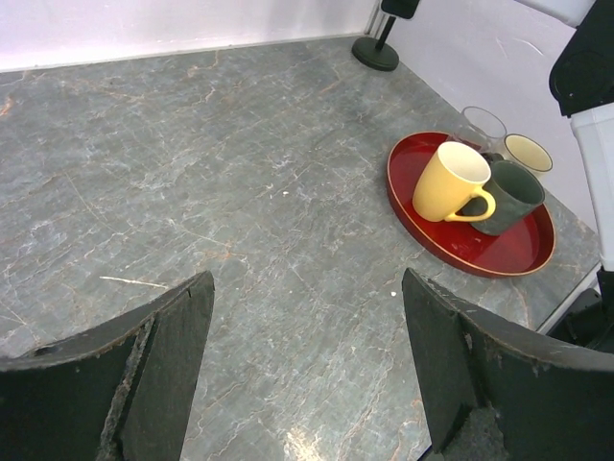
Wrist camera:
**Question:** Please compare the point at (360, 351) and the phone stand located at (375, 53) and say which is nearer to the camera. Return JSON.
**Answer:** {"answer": "point at (360, 351)"}

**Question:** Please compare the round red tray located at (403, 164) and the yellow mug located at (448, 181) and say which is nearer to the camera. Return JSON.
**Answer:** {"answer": "yellow mug"}

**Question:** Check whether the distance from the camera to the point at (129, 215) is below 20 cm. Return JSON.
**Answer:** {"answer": false}

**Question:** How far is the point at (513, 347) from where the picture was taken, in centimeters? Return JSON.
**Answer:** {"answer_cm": 7.5}

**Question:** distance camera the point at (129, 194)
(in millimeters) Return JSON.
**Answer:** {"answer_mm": 465}

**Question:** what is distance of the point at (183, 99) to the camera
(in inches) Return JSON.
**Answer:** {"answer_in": 23.4}

